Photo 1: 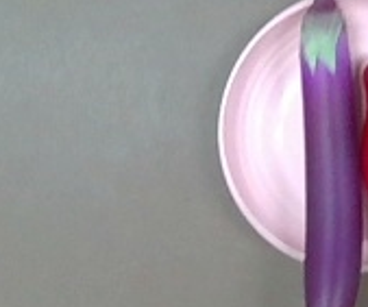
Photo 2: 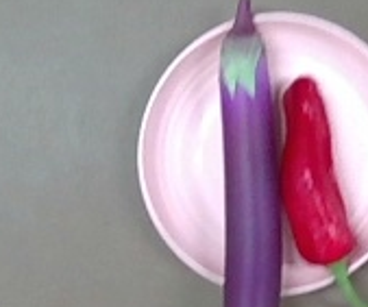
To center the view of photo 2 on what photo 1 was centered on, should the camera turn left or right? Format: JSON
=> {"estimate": "left"}
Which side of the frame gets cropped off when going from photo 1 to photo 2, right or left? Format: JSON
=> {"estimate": "left"}
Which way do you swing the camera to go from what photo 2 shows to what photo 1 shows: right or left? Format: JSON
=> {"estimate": "left"}
